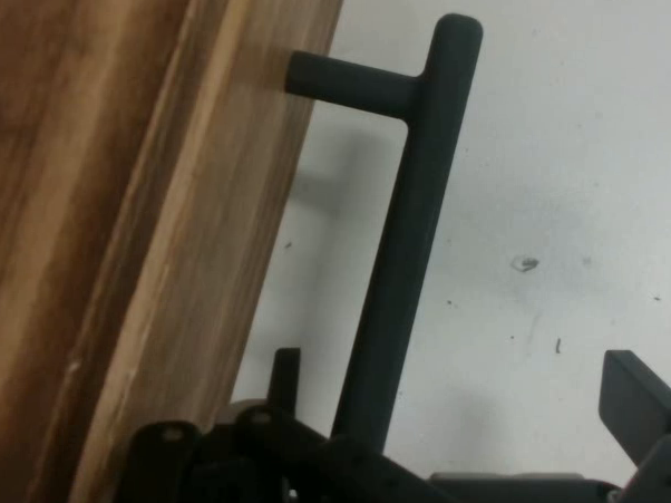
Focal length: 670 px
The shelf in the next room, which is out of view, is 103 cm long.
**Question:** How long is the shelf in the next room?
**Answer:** 103 cm

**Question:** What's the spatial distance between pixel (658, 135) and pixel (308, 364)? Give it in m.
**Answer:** 0.165

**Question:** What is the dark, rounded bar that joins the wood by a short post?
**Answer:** It is a handle, like one on a drawer or cabinet.

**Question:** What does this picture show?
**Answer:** It shows a dark bar handle attached to a piece of brown wood, with a black gripper close to it over a pale surface.

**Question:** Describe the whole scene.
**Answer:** A brown wooden piece with visible grain runs along the left side, and a dark bar handle sticks out from it. Behind them is a pale, flat surface with small specks and marks. Black gripper parts reach in along the bottom and at the lower right.

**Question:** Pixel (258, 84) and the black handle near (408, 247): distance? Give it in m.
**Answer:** 0.062

